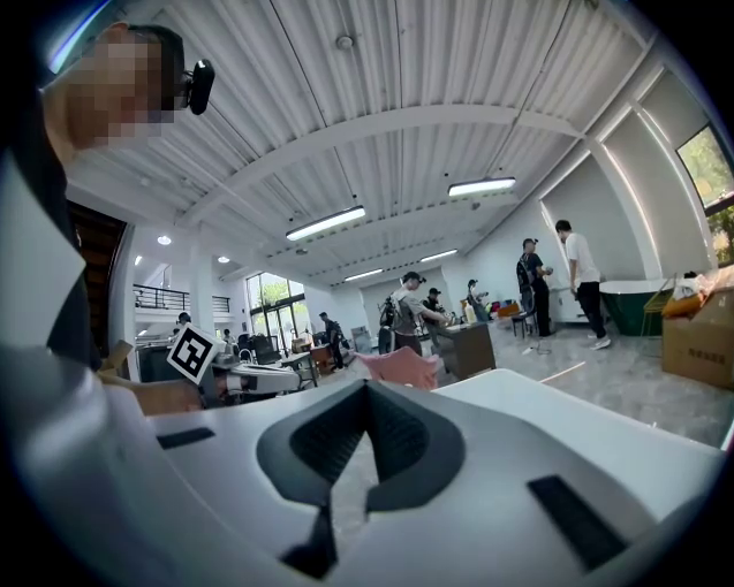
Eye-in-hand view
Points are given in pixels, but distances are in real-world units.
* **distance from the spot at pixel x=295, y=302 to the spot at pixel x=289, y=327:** 0.79 m
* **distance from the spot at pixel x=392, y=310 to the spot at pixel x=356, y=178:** 1.79 m
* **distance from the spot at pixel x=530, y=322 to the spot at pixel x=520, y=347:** 1.06 m
